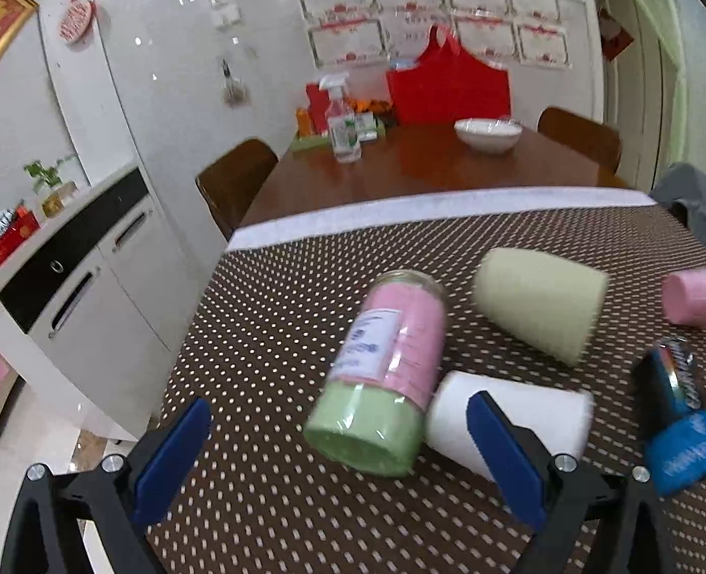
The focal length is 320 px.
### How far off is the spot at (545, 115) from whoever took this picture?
Estimated at 898 mm.

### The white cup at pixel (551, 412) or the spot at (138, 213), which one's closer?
The white cup at pixel (551, 412), it seems.

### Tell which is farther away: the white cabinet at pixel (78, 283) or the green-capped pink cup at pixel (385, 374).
The white cabinet is the farther one.

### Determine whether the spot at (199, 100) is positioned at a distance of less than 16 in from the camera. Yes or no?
no

